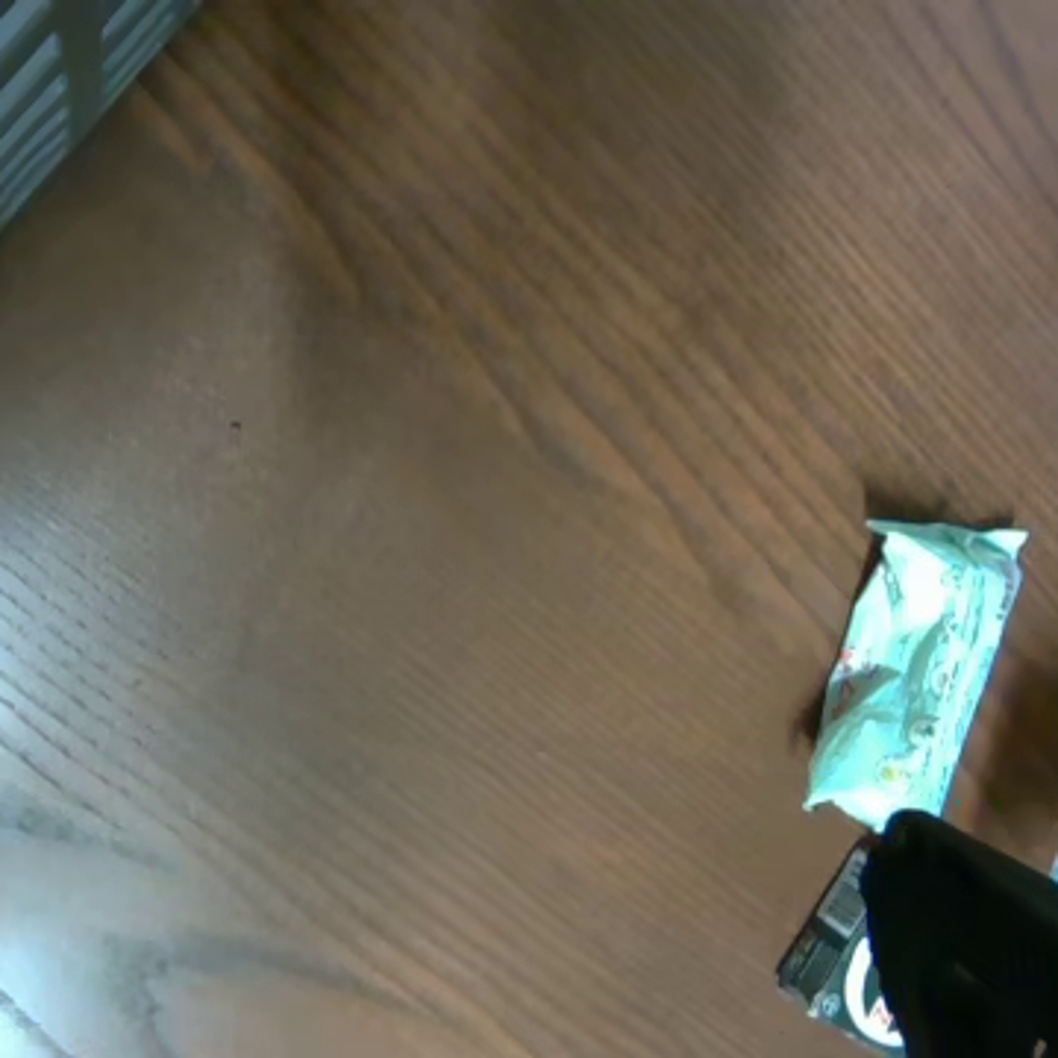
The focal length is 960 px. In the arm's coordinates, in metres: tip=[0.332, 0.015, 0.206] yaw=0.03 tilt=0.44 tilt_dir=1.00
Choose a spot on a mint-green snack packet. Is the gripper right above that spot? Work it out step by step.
Mint-green snack packet: pixel (930, 615)
Spot straight below the gripper: (221, 572)
Gap right in the picture ~ 0.243 m
Gap up in the picture ~ -0.017 m
Picture right, in the arm's axes = (cos(yaw), sin(yaw)) = (cos(0.03), sin(0.03)) = (1.000, 0.030)
Picture up, in the arm's axes = (-sin(yaw), cos(yaw)) = (-0.030, 1.000)
Move = gap right * picture right + gap up * picture up = 0.243 * (1.000, 0.030) + (-0.017) * (-0.030, 1.000) = (0.244, -0.010) m
Target = tip + move = (0.332, 0.015) + (0.244, -0.010) = (0.576, 0.005) m
Length of the move = sqrt(0.244**2 + (-0.010)**2) = 0.244 m
Lined up (within 0.02 m)? 0.244 >= 0.02, so no
